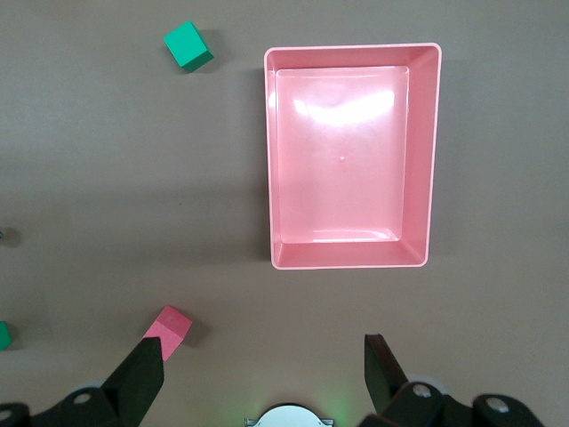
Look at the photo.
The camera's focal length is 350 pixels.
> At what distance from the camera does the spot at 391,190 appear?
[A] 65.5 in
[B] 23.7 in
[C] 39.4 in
B
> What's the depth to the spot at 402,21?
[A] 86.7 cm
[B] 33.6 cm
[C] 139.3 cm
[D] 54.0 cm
D
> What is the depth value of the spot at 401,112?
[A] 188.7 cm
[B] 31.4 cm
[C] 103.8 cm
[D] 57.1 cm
D
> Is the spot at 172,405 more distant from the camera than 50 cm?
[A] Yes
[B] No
A
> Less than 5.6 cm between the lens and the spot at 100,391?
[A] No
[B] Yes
A
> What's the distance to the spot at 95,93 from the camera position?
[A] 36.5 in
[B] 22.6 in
B
